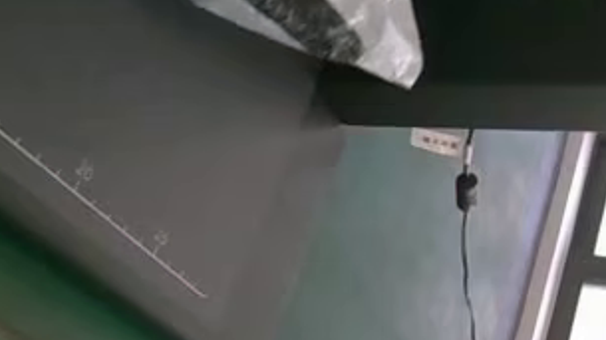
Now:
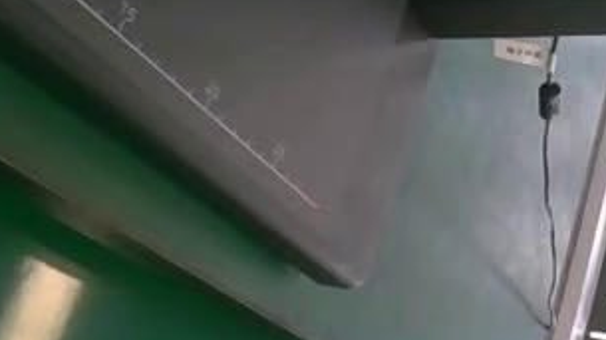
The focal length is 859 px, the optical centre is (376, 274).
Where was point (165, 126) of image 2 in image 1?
[27, 208]
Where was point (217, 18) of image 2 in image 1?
[93, 97]
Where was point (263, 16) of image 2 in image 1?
[147, 96]
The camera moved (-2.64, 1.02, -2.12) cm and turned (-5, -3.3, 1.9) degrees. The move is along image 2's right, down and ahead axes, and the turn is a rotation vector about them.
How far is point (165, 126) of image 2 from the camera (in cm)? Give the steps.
Same point in image 1: (27, 208)
Lens distortion: small
Corrected for the turn = (27, 208) rotated by (5, 3.3, -1.9) degrees = (77, 145)
Shift in x = 77 − 165 = -88 px
Pixels from centre = 77 − 376 = -299 px
Depth = (focal length × move right − pixels from centre × move ahead) ÷ shift = (859 × (-2.64) − (-299) × (-2.12)) ÷ (-88) = (-2267.76 − 633.88) ÷ (-88) = -2901.64 ÷ (-88) = 33.0 cm
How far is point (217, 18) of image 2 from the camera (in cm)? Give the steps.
Same point in image 1: (93, 97)
Lens distortion: small
Corrected for the turn = (93, 97) rotated by (5, 3.3, -1.9) degrees = (135, 30)
Shift in x = 135 − 217 = -82 px
Pixels from centre = 135 − 376 = -241 px
Depth = (focal length × move right − pixels from centre × move ahead) ÷ shift = (859 × (-2.64) − (-241) × (-2.12)) ÷ (-82) = (-2267.76 − 510.92) ÷ (-82) = -2778.68 ÷ (-82) = 33.9 cm
